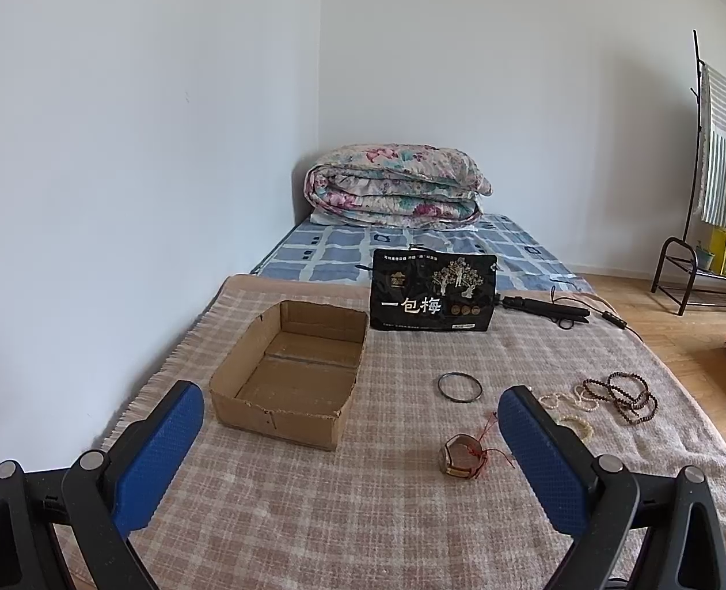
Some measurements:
In the comparison between pixel (441,86) and pixel (83,337), the closer to the camera is pixel (83,337).
Of pixel (314,186) and pixel (623,328), the camera is farther from pixel (314,186).
The camera's distance to pixel (334,117) is greater than its distance to pixel (429,150) by 1.2 ft.
Pixel (125,341) appears at a camera distance of 1.4 ft.
The distance separating pixel (623,328) and pixel (314,186) is roughly 3.8 ft.
In the real scene, pixel (125,341) and pixel (441,86) are separated by 5.8 ft, point to point.
